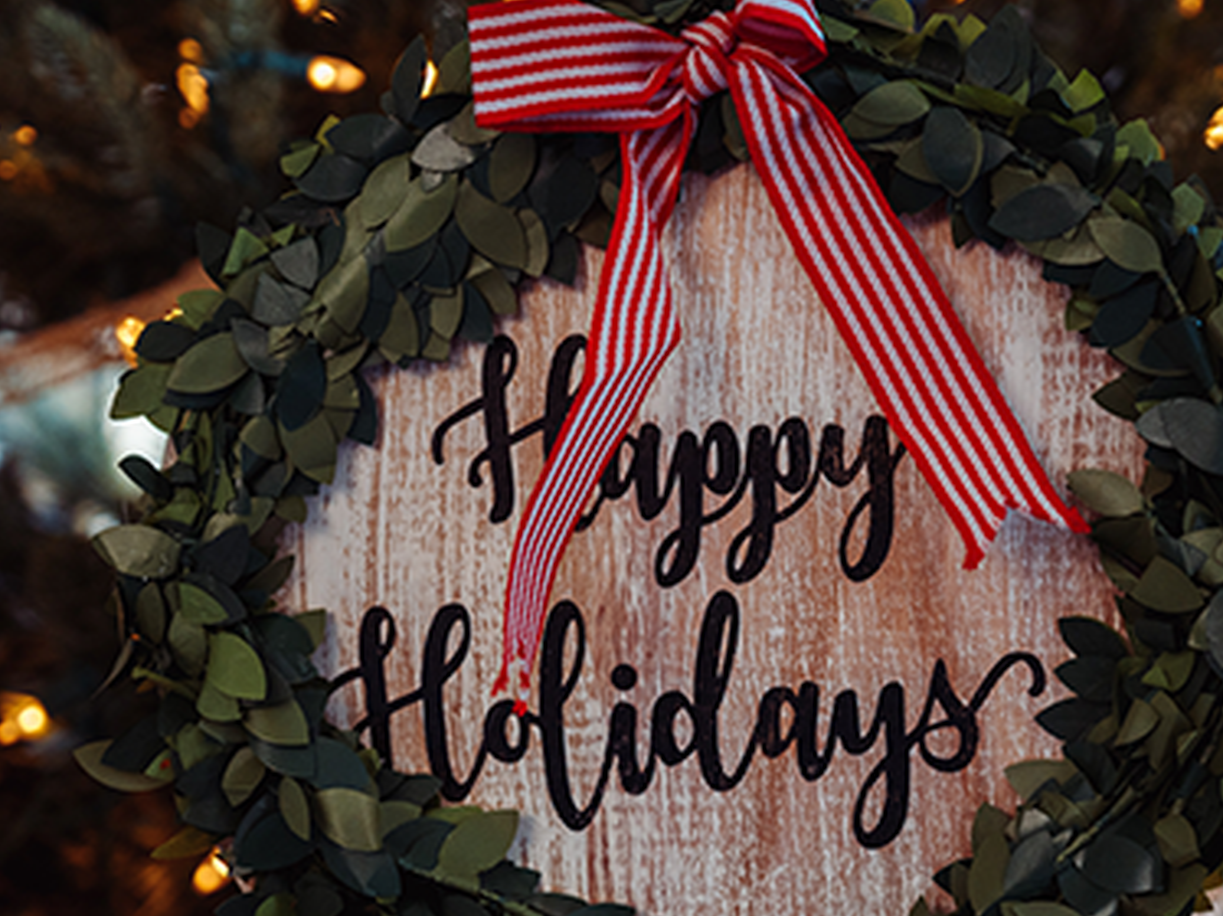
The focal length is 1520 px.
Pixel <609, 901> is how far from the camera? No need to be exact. The depth of pixel <609, 901> is 17 inches.
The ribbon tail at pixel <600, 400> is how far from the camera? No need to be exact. The depth of the ribbon tail at pixel <600, 400> is 16 inches.
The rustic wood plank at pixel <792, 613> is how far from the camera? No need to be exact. The depth of the rustic wood plank at pixel <792, 613> is 17 inches.
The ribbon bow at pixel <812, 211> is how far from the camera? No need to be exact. The depth of the ribbon bow at pixel <812, 211> is 16 inches.
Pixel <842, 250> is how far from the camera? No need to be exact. The depth of pixel <842, 250> is 16 inches.
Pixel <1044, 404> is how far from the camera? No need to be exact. The depth of pixel <1044, 404> is 17 inches.
